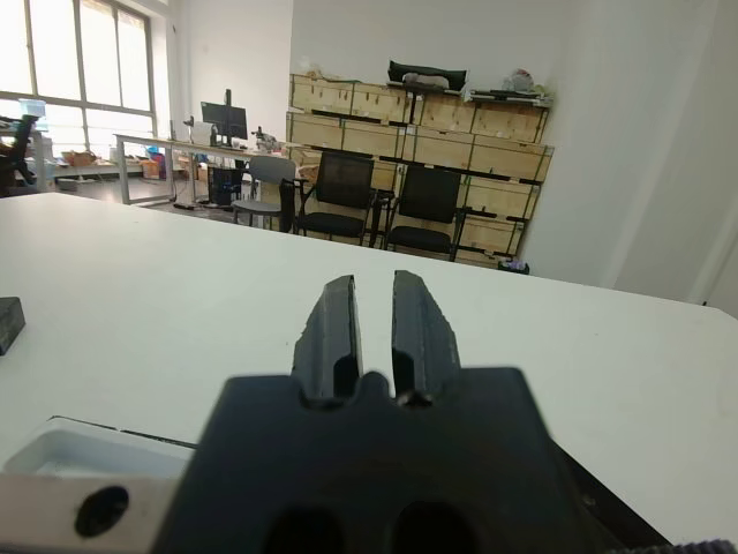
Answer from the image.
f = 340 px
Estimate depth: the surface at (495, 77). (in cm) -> 263.8 cm
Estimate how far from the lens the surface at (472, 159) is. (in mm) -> 2543 mm
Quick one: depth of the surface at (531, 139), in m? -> 2.563 m
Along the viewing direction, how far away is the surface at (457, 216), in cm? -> 248.0 cm
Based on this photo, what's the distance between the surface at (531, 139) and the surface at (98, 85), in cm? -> 457.8 cm
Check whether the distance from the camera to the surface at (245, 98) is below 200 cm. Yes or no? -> No
